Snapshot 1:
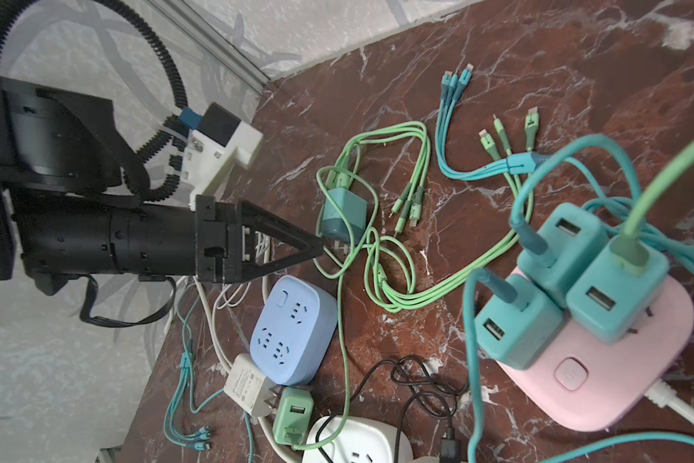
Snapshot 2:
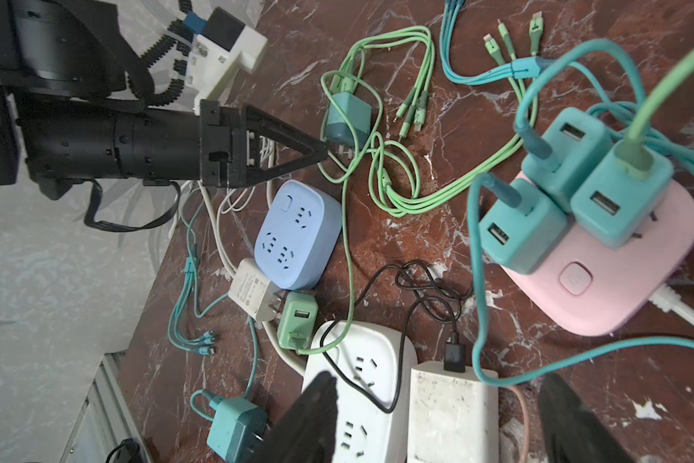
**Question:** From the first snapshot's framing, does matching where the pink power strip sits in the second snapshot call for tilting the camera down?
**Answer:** Yes

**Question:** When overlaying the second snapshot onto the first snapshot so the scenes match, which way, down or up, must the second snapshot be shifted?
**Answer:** Down

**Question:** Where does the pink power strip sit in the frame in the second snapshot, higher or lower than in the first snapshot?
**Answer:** Higher

